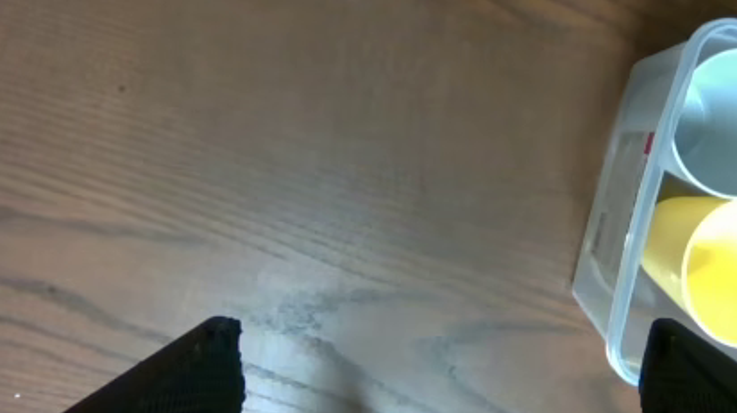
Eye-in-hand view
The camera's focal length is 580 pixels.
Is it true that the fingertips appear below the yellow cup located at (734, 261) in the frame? Yes.
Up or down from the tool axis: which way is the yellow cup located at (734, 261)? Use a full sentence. To aim directly at the yellow cup located at (734, 261), the end effector must shift, in its own frame, down.
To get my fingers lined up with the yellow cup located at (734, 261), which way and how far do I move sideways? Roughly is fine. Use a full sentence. Measured sideways from the fingers, the position of the yellow cup located at (734, 261) is 7 inches to the right.
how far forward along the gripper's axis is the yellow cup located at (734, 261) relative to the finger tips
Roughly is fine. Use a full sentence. Along the tool axis, the yellow cup located at (734, 261) sits beyond the tool tip by 8 inches.
